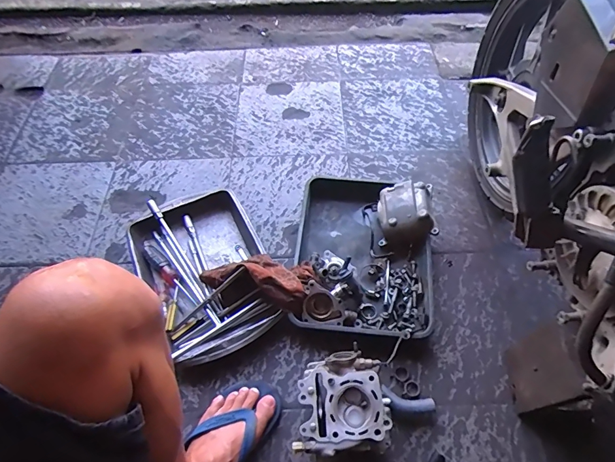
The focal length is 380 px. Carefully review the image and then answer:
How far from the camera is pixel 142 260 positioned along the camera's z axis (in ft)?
2.609

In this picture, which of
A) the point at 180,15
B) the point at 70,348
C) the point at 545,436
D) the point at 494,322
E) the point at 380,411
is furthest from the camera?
the point at 180,15

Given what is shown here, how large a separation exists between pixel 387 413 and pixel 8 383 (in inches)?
18.34

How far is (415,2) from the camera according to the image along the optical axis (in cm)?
138.8

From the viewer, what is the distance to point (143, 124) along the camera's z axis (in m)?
1.048

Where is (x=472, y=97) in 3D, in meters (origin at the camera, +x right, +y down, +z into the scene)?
(0.383, -0.309, 0.885)

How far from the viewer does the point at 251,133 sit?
40.14 inches

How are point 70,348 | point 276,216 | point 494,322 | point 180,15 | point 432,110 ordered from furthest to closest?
1. point 180,15
2. point 432,110
3. point 276,216
4. point 494,322
5. point 70,348

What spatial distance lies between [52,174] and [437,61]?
1.109 meters

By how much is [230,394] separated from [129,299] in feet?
1.273

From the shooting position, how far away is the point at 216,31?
4.398 ft

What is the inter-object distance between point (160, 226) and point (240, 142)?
1.032 feet

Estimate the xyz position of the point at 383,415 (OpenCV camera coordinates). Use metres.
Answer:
(0.112, 0.271, 0.559)

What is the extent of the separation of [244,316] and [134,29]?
3.798 ft

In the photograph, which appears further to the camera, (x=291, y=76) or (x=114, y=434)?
(x=291, y=76)

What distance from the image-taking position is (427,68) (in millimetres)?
1141

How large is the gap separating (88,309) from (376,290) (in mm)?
564

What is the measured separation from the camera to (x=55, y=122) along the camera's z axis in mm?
1041

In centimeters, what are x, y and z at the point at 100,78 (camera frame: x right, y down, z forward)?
(-62.6, -45.9, 115.1)

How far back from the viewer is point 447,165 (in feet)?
3.094

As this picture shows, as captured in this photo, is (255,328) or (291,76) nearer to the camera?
(255,328)

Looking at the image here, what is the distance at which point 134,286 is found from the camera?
347 mm

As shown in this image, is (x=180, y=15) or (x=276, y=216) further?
(x=180, y=15)
